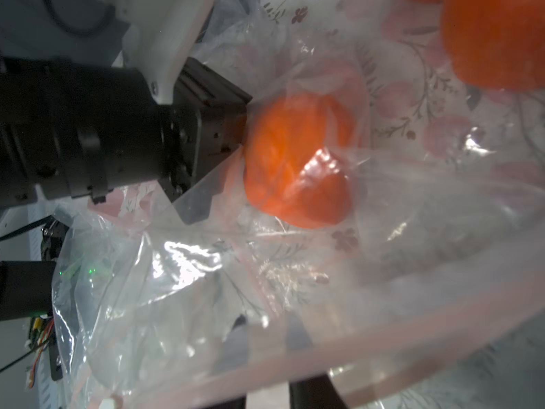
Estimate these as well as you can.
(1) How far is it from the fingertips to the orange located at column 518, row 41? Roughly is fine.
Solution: 16 cm
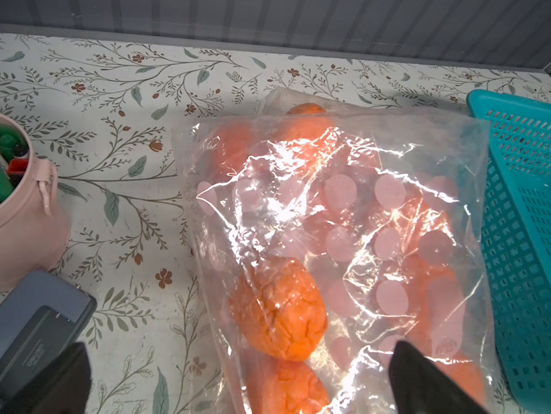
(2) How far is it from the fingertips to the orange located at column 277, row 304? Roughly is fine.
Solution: 10 cm
